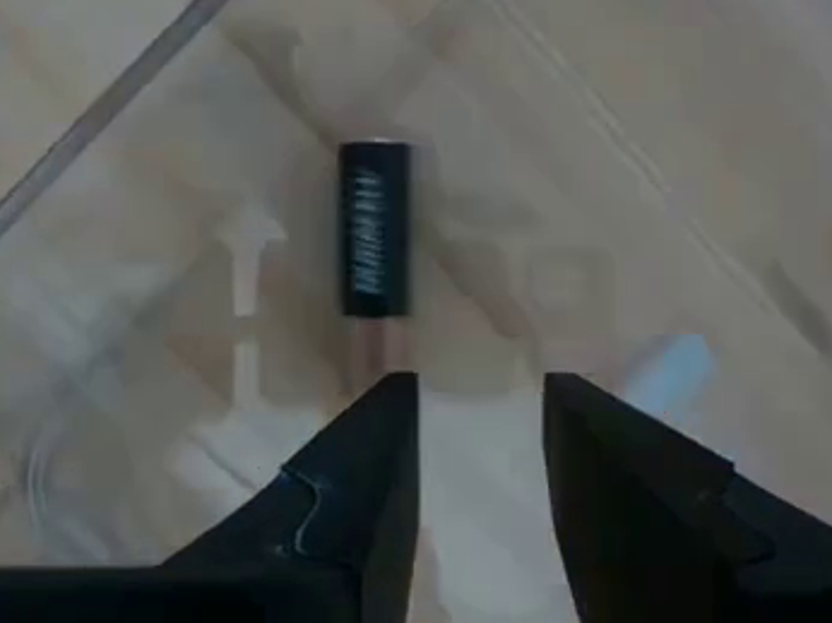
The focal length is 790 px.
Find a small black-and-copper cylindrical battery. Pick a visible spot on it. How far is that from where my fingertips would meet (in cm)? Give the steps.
Where the fingertips would meet: pixel (476, 405), depth ≈ 10.9 cm
Small black-and-copper cylindrical battery: pixel (376, 159), depth ≈ 14.2 cm
Forward = object depth - fingertip depth = 14.2 - 10.9 = 3.3 cm
Right of the fingertips ≈ -1.5 cm
Down from the fingertips ≈ -3.9 cm
Total distance = √(forward² + right² + down²) = √(3.3² + (-1.5)² + (-3.9)²) = 5.3 cm
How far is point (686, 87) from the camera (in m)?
0.16
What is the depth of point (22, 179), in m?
0.15
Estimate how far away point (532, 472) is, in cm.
16.6
